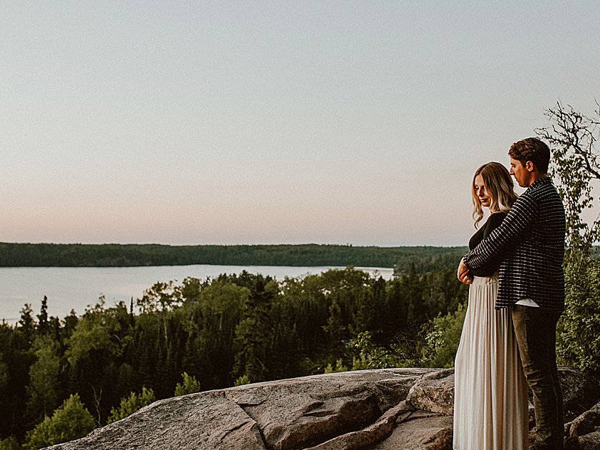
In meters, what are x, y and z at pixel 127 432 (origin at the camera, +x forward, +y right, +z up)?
(8.42, -2.20, -2.66)

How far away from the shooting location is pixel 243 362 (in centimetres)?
6394

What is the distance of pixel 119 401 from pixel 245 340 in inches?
505

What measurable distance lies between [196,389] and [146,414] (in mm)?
43441

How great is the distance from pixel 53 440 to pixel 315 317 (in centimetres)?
3954

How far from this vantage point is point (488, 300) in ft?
18.8

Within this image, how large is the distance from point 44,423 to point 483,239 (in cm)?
4410

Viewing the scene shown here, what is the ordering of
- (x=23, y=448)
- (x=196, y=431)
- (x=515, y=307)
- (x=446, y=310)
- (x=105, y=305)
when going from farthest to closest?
1. (x=105, y=305)
2. (x=446, y=310)
3. (x=23, y=448)
4. (x=196, y=431)
5. (x=515, y=307)

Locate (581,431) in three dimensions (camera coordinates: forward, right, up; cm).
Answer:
(669, 298, -220)

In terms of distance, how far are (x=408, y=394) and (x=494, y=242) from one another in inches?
135

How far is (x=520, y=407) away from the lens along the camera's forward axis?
5.72m

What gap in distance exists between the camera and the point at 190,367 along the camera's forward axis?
210 ft

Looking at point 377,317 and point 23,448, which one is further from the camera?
point 377,317

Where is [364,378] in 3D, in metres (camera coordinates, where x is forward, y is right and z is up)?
(8.98, 0.91, -2.15)

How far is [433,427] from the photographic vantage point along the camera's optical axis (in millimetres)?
6893

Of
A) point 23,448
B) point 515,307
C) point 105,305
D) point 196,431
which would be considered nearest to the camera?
point 515,307

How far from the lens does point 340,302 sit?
261ft

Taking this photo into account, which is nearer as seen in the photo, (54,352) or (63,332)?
(54,352)

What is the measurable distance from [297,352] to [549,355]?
215 feet

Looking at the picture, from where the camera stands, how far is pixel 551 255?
5439 millimetres

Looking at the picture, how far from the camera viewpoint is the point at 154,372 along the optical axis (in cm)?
6337

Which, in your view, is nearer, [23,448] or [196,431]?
[196,431]

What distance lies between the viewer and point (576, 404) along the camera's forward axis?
26.1ft
